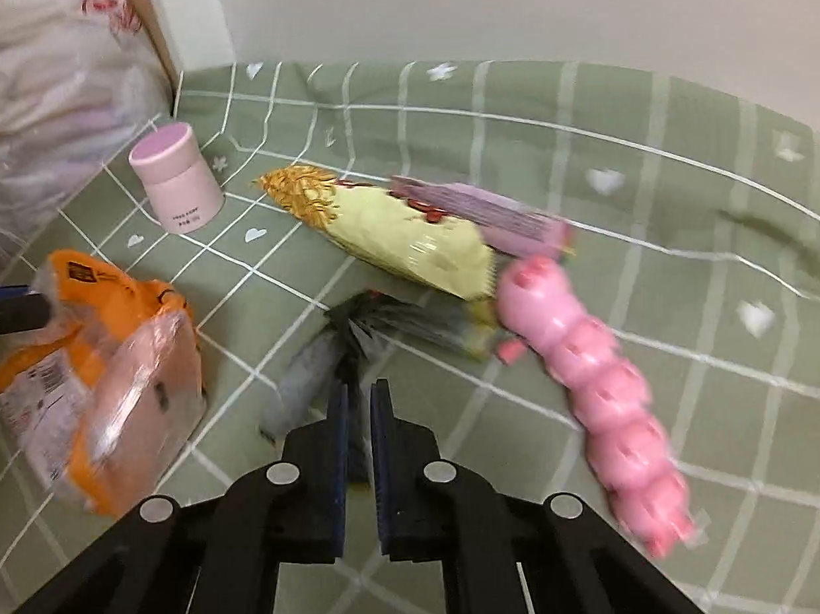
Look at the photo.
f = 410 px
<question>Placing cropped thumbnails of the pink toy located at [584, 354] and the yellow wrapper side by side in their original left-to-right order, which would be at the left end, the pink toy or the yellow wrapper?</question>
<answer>the yellow wrapper</answer>
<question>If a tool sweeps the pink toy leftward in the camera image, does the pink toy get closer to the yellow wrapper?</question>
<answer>yes</answer>
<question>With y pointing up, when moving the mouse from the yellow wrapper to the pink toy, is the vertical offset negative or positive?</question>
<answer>negative</answer>
